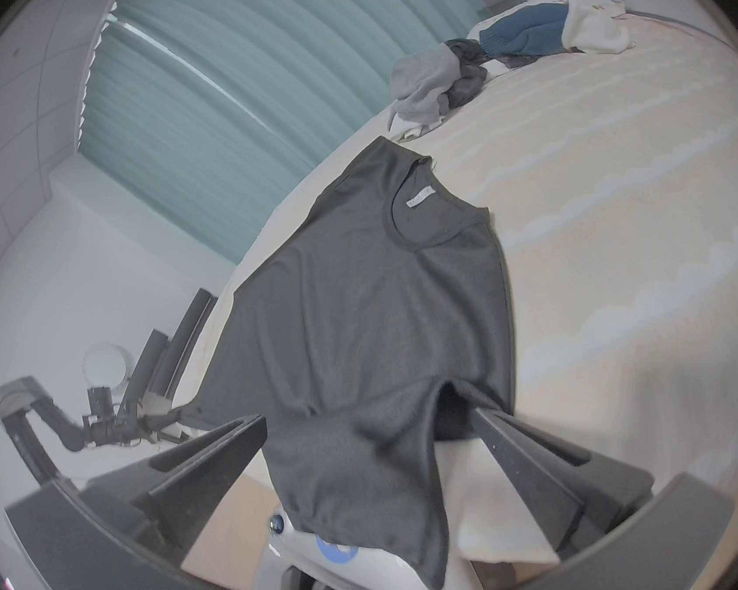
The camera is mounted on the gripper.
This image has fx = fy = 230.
(1) what depth is the spot at (x=499, y=480) at
(Unit: mm) Format: JSON
Solution: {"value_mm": 71}
(2) How far into the scene is the spot at (x=400, y=105), counting from the camera (mm)? Format: JSON
Solution: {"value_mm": 329}
(3) Distance of the spot at (x=246, y=196) from the lens (mm)? Format: JSON
Solution: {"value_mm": 1867}
(4) Can you tell how far the spot at (x=248, y=227) is from the camera (mm)? Format: JSON
Solution: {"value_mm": 2153}
(5) Estimate depth: the spot at (x=325, y=223). (Unit: mm) Format: JSON
Solution: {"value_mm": 383}
(6) Q: distance between the spot at (x=434, y=281) and the spot at (x=325, y=223) (mm)? Format: JSON
Solution: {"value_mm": 286}
